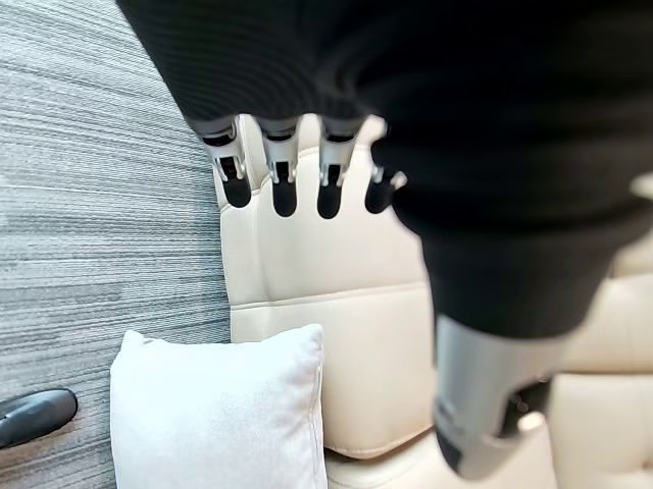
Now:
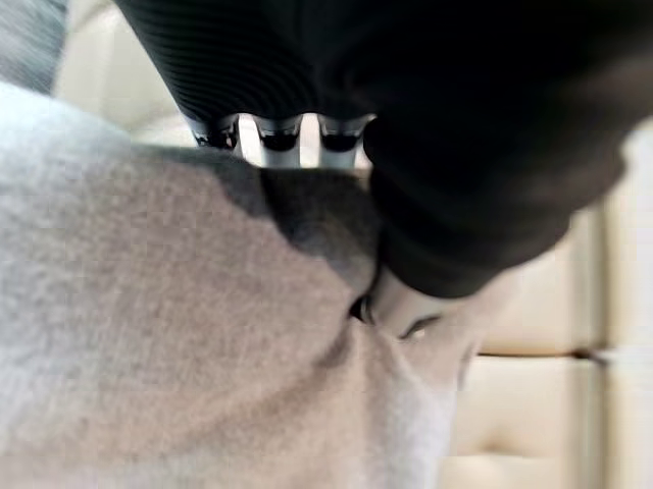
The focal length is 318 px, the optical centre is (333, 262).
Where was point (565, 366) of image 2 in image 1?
out of view
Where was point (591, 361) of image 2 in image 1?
out of view
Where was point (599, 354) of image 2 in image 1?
out of view
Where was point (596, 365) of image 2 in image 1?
out of view
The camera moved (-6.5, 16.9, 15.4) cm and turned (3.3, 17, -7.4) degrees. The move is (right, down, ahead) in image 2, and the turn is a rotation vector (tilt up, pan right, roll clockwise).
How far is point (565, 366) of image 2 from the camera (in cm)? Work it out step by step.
In image 1: out of view, so can't triangulate
Depth by eye ≈ 77.5 cm
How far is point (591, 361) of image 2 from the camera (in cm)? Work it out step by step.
In image 1: out of view, so can't triangulate
Depth by eye ≈ 77.5 cm
